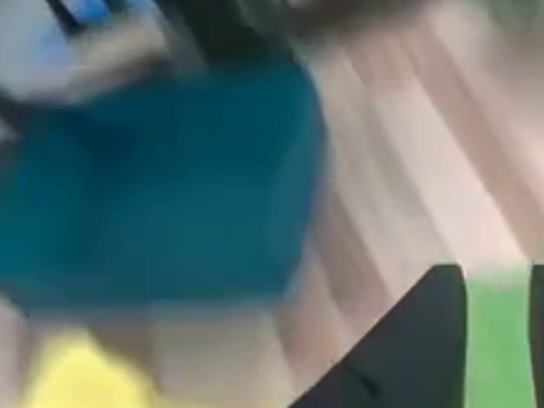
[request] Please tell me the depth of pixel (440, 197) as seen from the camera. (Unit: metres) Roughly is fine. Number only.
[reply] 0.57
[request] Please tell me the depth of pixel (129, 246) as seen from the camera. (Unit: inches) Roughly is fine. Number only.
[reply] 26
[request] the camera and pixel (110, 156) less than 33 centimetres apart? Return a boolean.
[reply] false
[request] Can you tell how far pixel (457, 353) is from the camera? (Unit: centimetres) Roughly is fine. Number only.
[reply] 8
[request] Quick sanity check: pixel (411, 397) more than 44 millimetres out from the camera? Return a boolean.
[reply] true
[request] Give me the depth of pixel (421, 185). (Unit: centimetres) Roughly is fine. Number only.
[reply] 59
